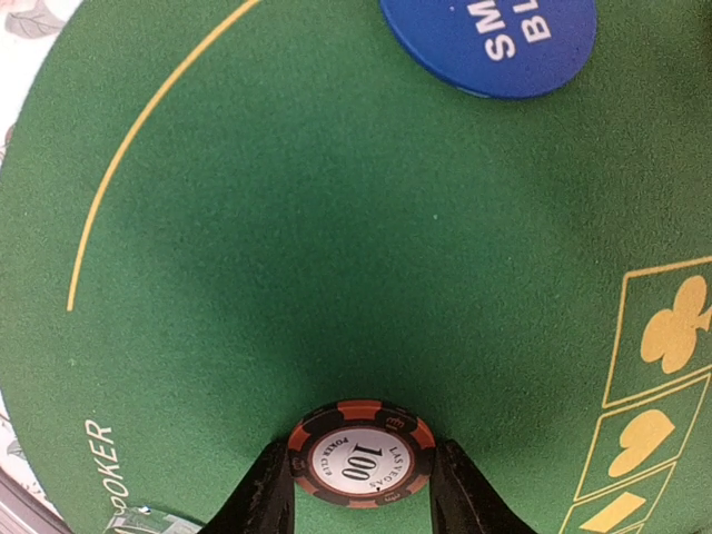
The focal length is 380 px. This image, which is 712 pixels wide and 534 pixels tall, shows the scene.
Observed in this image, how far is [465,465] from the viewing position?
7.6 cm

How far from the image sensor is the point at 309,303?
0.080 meters

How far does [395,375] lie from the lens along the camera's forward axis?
8.5 cm

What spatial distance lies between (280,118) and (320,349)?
0.050 metres

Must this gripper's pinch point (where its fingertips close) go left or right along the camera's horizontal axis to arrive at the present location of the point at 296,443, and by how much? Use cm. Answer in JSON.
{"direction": "left", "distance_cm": 1.7}

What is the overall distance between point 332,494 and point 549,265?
0.267 ft

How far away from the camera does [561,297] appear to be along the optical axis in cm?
8.1

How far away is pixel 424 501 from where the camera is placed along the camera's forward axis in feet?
0.326

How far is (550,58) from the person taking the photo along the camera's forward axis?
0.206 ft

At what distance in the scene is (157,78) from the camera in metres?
0.066

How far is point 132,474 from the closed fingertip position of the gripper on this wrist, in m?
0.077

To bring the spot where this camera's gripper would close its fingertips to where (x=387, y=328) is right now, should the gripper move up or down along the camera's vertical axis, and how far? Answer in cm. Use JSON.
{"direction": "up", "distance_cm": 3.8}

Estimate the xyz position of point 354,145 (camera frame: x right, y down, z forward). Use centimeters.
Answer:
(-0.1, -2.3, 7.1)

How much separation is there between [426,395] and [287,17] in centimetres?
9.0

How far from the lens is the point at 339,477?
89 mm

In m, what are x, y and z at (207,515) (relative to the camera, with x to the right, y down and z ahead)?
(-0.051, 0.085, 0.102)

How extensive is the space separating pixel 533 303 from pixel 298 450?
0.068m

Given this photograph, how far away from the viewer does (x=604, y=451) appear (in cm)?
9.7

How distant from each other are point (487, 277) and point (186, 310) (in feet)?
0.222

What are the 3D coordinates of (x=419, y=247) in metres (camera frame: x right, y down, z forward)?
(0.013, -0.004, 0.077)

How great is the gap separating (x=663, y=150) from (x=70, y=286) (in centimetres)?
15.5

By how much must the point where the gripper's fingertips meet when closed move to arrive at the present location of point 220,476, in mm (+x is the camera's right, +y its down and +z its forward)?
(-42, 11, 2)
